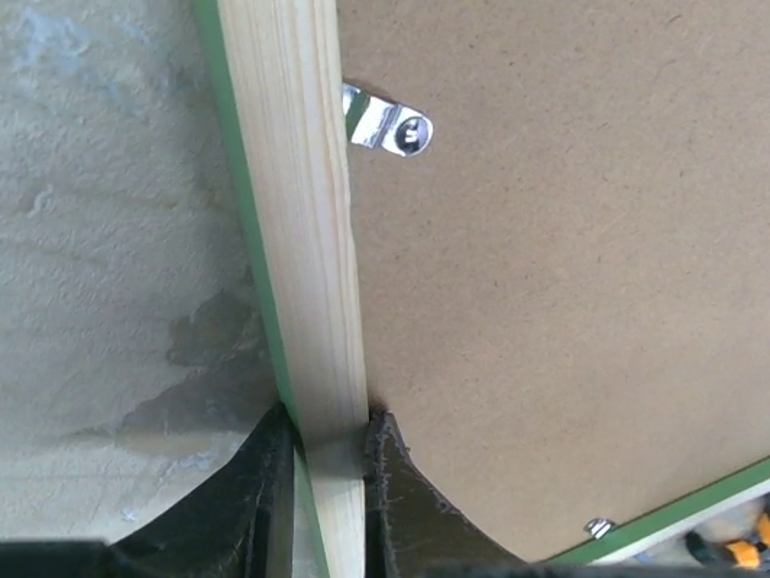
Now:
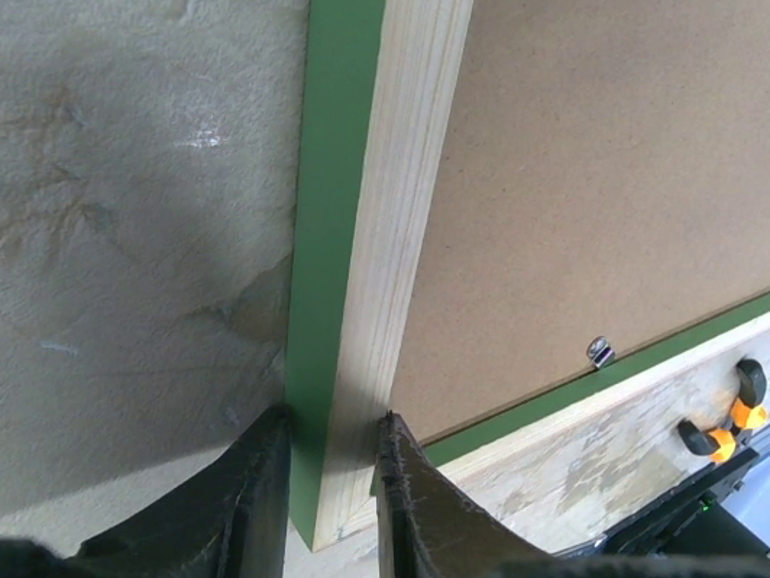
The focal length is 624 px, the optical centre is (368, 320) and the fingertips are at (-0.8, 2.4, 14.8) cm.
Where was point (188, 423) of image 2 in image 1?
[85, 519]
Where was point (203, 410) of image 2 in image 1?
[98, 509]
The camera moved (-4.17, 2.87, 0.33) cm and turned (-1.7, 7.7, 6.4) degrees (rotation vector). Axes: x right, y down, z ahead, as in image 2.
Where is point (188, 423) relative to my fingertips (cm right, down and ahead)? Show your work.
Same point in image 1: (85, 519)
Lens distortion: small
Without the rotation = (85, 519) rotated by (1.7, -7.7, -6.4) degrees = (6, 549)
Disparity in x = 6 − 188 = -182 px
Pixels from centre = 6 − 368 = -362 px
Depth = (focal length × move right − pixels from centre × move ahead) ÷ disparity = (624 × (-4.17) − (-362) × 0.33) ÷ (-182) = (-2602.08 − (-119.46)) ÷ (-182) = -2482.62 ÷ (-182) = 13.6 cm
Right of the camera = (x − centre x) × depth ÷ focal length = (188 − 368) × 13.6 ÷ 624 = -3.9 cm
Down from the camera = (y − centre y) × depth ÷ focal length = (423 − 320) × 13.6 ÷ 624 = 2.2 cm
Offset = (right, down, depth) − fingertips = (-3.9, 2.2, 13.6) − (-0.8, 2.4, 14.8) = (-3.1, -0.2, -1.2) cm
Would closing now pinch that exact spot? maybe
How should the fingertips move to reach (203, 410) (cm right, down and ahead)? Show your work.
Same point in image 1: (98, 509)
Lens distortion: small
Without the rotation = (98, 509) rotated by (1.7, -7.7, -6.4) degrees = (19, 537)
Disparity in x = 19 − 203 = -184 px
Pixels from centre = 19 − 368 = -349 px
Depth = (focal length × move right − pixels from centre × move ahead) ÷ disparity = (624 × (-4.17) − (-349) × 0.33) ÷ (-184) = (-2602.08 − (-115.17)) ÷ (-184) = -2486.91 ÷ (-184) = 13.5 cm
Right of the camera = (x − centre x) × depth ÷ focal length = (203 − 368) × 13.5 ÷ 624 = -3.6 cm
Down from the camera = (y − centre y) × depth ÷ focal length = (410 − 320) × 13.5 ÷ 624 = 1.9 cm
Offset = (right, down, depth) − fingertips = (-3.6, 1.9, 13.5) − (-0.8, 2.4, 14.8) = (-2.8, -0.5, -1.3) cm
Would closing now pinch that exact spot? maybe
